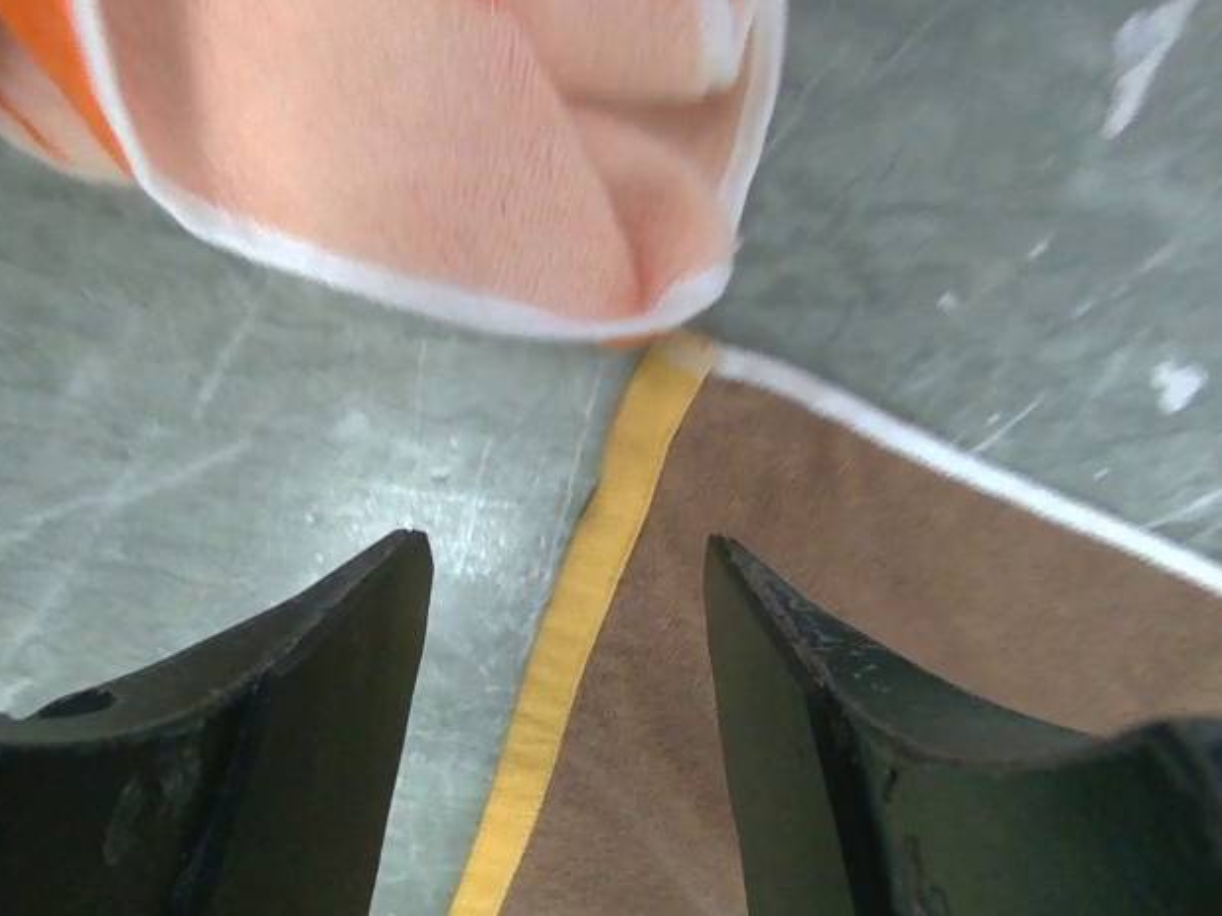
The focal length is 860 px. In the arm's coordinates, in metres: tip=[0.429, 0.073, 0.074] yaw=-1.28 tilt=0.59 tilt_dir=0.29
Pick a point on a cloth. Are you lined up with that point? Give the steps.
Cloth: pixel (1080, 620)
Spot straight below the gripper: (577, 435)
Gap right in the picture ≈ 0.137 m
Gap up in the picture ≈ -0.051 m
Picture right, in the arm's axes = (cos(yaw), sin(yaw)) = (cos(-1.28), sin(-1.28)) = (0.287, -0.958)
Picture up, in the arm's axes = (-sin(yaw), cos(yaw)) = (0.958, 0.287)
Move = gap right × picture right + gap up × picture up = 0.137 × (0.287, -0.958) + (-0.051) × (0.958, 0.287) = (-0.010, -0.146) m
Goal = tip + move = (0.429, 0.073) + (-0.010, -0.146) = (0.419, -0.073) m
Length of the move = √((-0.010)² + (-0.146)²) = 0.146 m
Lined up (within 0.02 m)? 0.146 ≥ 0.02, so no
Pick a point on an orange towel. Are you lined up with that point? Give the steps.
Orange towel: pixel (458, 137)
Spot straight below the gripper: (577, 435)
Gap right in the picture ≈ -0.016 m
Gap up in the picture ≈ 0.068 m
Picture right, in the arm's axes = (cos(yaw), sin(yaw)) = (cos(-1.28), sin(-1.28)) = (0.287, -0.958)
Picture up, in the arm's axes = (-sin(yaw), cos(yaw)) = (0.958, 0.287)
Move = gap right × picture right + gap up × picture up = -0.016 × (0.287, -0.958) + 0.068 × (0.958, 0.287) = (0.061, 0.035) m
Goal = tip + move = (0.429, 0.073) + (0.061, 0.035) = (0.490, 0.108) m
Length of the move = √(0.061² + 0.035²) = 0.070 m
Lined up (within 0.02 m)? 0.070 ≥ 0.02, so no
